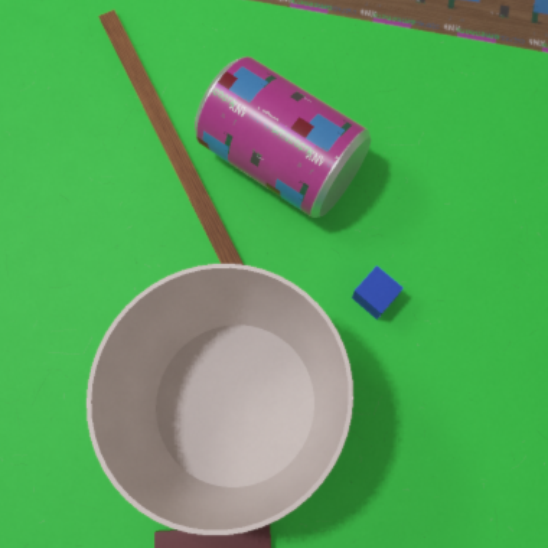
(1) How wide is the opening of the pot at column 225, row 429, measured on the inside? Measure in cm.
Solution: 14.2
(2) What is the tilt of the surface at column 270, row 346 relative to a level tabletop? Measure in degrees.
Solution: 0
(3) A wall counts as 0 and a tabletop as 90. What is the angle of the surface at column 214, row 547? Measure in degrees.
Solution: 90
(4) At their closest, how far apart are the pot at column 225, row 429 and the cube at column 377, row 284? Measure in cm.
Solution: 4.6
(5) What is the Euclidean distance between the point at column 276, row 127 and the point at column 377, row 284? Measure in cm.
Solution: 12.9
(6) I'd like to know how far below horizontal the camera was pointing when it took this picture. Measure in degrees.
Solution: 75
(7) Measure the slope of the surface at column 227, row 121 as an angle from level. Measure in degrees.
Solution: 40
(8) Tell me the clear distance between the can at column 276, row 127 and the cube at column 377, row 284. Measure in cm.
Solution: 5.4
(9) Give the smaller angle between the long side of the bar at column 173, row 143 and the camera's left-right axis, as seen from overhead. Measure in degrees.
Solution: 63
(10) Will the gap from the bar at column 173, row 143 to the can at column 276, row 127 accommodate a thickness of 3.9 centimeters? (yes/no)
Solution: No
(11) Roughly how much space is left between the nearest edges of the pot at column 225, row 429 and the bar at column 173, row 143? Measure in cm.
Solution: 2.9
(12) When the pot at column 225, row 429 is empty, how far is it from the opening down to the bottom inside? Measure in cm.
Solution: 9.6
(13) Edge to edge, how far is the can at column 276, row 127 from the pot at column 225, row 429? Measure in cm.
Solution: 6.9
